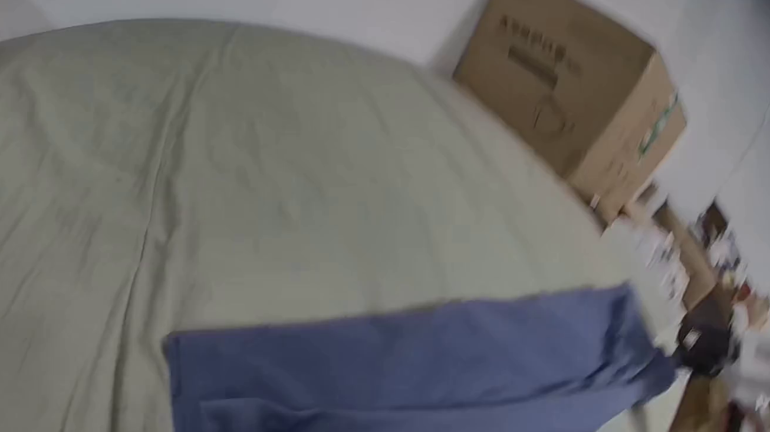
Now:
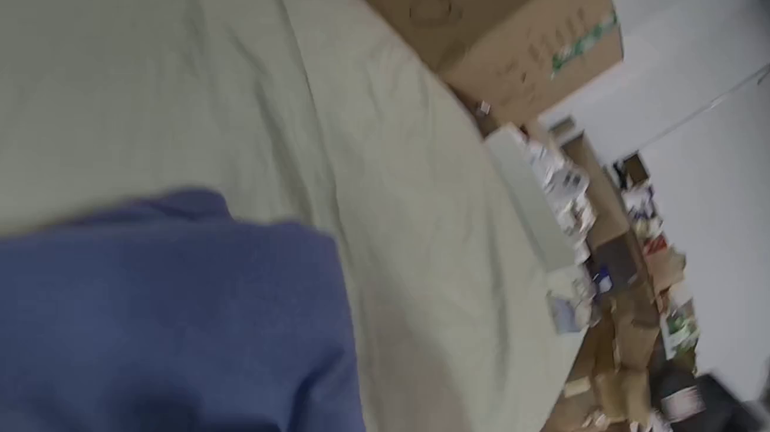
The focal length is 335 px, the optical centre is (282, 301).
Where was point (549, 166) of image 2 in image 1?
[649, 248]
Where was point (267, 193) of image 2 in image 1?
[538, 291]
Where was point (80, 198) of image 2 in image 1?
[484, 290]
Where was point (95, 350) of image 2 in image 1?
[513, 363]
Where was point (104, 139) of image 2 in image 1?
[476, 258]
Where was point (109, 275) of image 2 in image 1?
[510, 329]
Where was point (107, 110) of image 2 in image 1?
[467, 240]
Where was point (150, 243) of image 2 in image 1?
[516, 315]
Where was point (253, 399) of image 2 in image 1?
[564, 386]
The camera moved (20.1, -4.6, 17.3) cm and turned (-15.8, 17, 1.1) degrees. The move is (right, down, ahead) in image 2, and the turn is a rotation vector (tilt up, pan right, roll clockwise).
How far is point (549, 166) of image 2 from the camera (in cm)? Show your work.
Match in image 1: (649, 248)
Lens distortion: too large to triangulate
Estimated depth ≈ 47.2 cm
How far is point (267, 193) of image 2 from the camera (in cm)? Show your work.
Match in image 1: (538, 291)
Lens distortion: too large to triangulate
Estimated depth ≈ 19.9 cm
